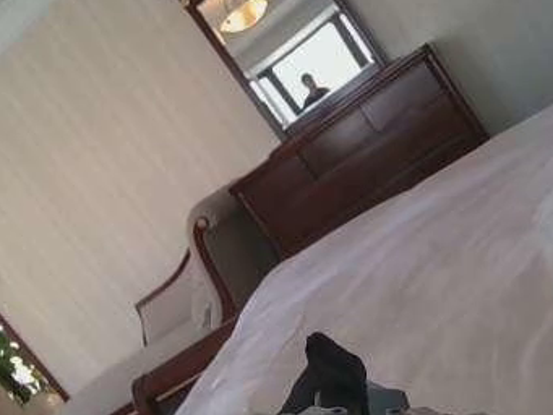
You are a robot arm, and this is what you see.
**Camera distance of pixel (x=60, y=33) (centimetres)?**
approximately 372.3 cm

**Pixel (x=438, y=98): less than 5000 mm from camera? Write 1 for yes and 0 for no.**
1

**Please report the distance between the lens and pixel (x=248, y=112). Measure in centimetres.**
approximately 354.3 cm

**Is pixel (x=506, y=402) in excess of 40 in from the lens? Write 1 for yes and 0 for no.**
0

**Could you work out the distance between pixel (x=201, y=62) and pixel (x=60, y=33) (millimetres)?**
approximately 842 mm

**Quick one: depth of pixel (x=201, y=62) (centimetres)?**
approximately 354.0 cm

